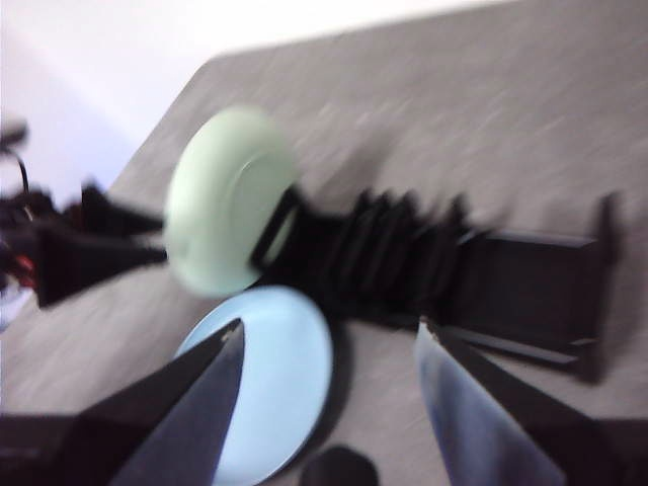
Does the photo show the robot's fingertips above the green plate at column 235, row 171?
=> No.
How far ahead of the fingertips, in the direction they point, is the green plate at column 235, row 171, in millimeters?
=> 295 mm ahead.
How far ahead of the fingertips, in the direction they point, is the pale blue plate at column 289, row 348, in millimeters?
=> 288 mm ahead.
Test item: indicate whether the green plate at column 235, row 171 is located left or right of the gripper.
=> The green plate at column 235, row 171? left.
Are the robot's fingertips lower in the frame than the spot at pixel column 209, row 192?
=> Yes.
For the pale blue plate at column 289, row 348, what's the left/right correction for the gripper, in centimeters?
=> Roughly 4.4 cm left for the pale blue plate at column 289, row 348.
